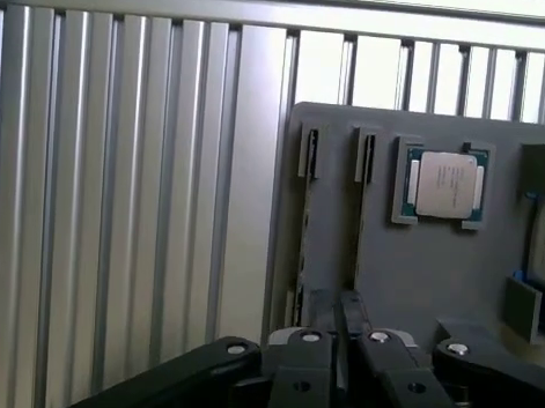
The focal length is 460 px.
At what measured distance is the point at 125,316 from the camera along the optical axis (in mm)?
339

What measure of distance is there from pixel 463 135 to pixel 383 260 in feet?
0.335

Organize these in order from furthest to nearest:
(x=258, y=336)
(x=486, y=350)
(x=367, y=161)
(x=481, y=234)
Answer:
(x=258, y=336)
(x=481, y=234)
(x=367, y=161)
(x=486, y=350)

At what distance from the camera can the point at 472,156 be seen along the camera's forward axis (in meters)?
0.291

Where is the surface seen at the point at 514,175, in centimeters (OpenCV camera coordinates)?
(16.7, -2.0, 30.3)

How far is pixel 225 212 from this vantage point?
0.330 metres

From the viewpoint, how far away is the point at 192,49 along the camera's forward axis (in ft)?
1.043

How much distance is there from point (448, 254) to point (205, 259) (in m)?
0.171

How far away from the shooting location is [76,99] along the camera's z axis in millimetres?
325

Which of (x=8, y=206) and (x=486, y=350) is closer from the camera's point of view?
(x=486, y=350)

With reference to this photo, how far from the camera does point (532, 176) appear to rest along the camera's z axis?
0.940ft

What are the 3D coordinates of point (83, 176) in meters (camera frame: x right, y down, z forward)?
(-0.133, -0.020, 0.331)

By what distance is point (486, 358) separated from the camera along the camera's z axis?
0.099 m

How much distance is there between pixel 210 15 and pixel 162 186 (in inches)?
4.92

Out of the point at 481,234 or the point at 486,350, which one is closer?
the point at 486,350

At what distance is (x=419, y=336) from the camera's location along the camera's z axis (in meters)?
0.317

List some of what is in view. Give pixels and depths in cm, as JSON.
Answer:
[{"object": "holder", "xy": [325, 133], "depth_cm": 29.7}]

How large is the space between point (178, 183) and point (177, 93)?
6.4 centimetres
